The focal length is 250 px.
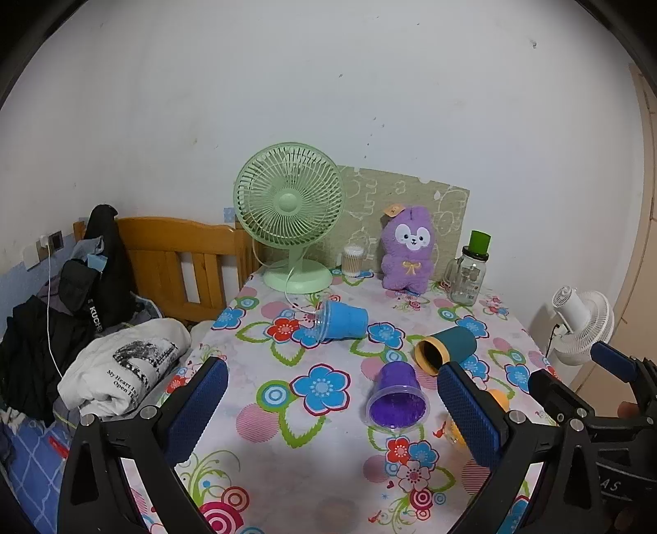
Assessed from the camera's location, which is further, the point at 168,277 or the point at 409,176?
the point at 168,277

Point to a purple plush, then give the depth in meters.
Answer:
(407, 251), 0.592 meters

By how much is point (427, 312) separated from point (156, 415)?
562 mm

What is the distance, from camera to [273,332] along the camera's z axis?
444 mm

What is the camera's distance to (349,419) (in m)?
0.296

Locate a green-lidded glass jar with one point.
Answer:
(470, 267)

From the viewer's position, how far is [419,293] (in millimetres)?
624

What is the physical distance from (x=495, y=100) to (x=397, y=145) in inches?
14.22

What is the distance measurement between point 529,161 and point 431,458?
0.821 m

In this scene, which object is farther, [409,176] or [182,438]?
[409,176]

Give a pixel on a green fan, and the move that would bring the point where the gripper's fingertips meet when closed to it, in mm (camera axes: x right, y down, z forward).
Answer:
(290, 214), offset (-75, -169, 322)

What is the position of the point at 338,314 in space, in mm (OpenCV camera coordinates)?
(12, 45, 410)

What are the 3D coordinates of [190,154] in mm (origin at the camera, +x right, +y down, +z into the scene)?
(-419, -393, 592)

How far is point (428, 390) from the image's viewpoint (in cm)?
34.4

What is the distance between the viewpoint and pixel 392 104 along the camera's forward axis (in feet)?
1.682

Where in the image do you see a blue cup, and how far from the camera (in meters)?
(344, 319), 0.412 meters

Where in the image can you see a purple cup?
(397,397)

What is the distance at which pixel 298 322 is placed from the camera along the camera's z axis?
1.574ft

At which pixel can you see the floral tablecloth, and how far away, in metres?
[263, 436], 0.259 metres

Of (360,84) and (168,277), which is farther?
(168,277)

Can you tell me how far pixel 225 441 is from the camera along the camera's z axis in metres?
0.242

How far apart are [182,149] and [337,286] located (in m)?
0.625

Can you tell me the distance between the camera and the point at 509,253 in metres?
0.660
